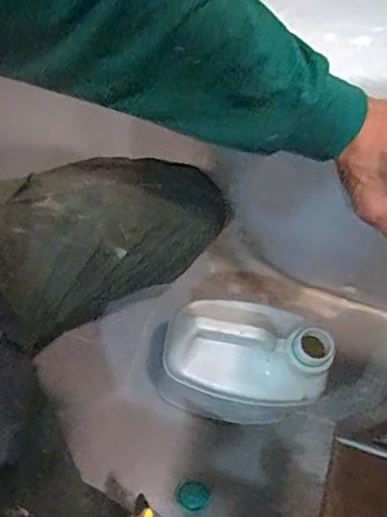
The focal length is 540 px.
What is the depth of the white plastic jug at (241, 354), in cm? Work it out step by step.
Edges: (149, 362), (333, 362)
Physical size ≈ 23.0 cm
Apparent size = 333 - 149 = 184 px
Distance from the camera = focal length × physical size / apparent size = 540 × 23.0 / 184 = 67.5 cm
